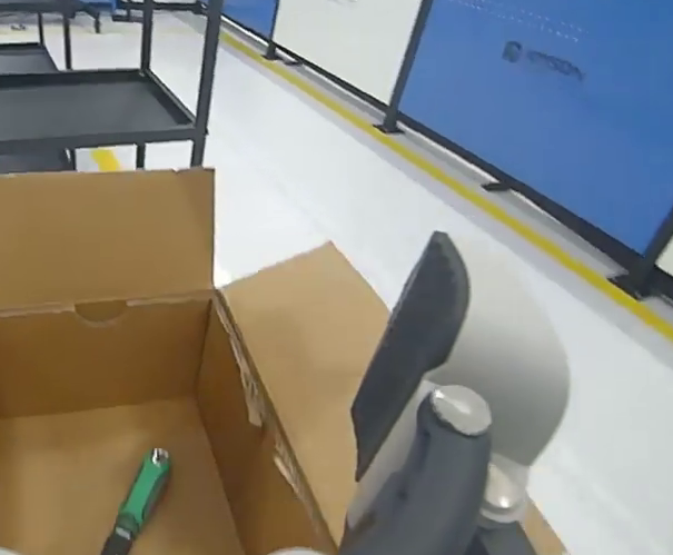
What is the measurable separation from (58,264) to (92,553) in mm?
244

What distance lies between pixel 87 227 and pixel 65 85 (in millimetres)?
645

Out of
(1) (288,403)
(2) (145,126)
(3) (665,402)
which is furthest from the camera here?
(3) (665,402)

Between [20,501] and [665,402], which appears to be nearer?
[20,501]

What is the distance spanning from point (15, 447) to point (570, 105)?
2498 mm

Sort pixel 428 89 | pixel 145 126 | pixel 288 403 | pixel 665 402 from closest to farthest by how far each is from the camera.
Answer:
pixel 288 403 < pixel 145 126 < pixel 665 402 < pixel 428 89

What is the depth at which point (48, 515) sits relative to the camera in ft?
1.465

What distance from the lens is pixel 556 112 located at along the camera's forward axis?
8.192 feet

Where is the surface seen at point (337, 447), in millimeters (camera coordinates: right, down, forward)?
(-2, 112, 382)

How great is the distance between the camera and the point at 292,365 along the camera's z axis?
1.394 ft

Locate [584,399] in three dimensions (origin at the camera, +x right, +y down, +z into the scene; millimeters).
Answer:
(684, 344, 1807)

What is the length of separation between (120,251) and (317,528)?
26.1 cm

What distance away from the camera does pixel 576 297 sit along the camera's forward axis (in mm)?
2207

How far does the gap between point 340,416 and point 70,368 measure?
0.270m

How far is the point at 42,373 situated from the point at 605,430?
1.628 metres

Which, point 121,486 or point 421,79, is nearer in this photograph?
point 121,486

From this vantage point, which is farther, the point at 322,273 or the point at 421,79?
the point at 421,79

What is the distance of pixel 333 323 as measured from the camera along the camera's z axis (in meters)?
0.447

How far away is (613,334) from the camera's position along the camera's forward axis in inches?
82.25

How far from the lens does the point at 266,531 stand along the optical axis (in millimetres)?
435

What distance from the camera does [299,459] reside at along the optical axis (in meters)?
0.378

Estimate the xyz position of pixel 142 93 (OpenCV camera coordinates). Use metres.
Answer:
(-0.362, -0.346, 0.959)

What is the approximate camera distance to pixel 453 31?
276.8 cm
